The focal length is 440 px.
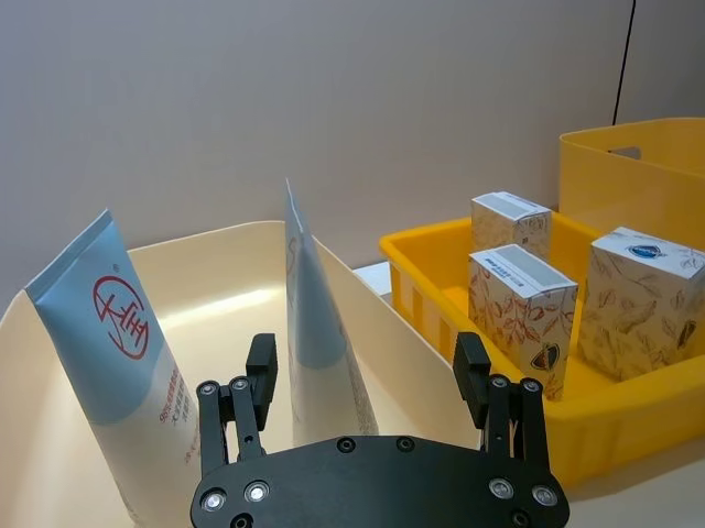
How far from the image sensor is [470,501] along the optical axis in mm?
115

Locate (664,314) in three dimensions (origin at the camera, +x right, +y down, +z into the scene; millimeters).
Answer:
(189, 29, 259)

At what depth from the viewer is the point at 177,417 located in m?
0.200

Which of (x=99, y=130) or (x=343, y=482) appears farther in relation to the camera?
(x=99, y=130)

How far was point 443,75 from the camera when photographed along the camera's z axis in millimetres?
454

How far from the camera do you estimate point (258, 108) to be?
40.2 centimetres

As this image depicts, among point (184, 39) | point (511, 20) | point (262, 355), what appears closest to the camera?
point (262, 355)

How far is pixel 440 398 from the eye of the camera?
0.803 feet

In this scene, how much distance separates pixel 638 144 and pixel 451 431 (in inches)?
19.66

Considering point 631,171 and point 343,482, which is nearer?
point 343,482

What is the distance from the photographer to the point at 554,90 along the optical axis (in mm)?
512

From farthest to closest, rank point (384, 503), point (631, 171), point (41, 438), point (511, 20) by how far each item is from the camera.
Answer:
point (511, 20) > point (631, 171) > point (41, 438) > point (384, 503)

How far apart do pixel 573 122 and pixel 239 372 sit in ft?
1.623

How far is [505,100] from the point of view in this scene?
49.4 centimetres

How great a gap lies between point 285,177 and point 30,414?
0.286 meters

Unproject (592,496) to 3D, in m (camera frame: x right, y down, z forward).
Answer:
(0.134, 0.129, 0.239)

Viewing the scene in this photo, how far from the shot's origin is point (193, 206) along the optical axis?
16.47 inches

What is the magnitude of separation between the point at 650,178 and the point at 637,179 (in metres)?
0.015

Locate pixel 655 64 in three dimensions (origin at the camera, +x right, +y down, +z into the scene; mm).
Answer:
(390, -259, 549)

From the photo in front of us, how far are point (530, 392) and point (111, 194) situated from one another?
0.382 metres

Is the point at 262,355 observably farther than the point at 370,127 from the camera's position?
No

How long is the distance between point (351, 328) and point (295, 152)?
0.623ft

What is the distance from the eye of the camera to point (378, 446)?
13.2 centimetres
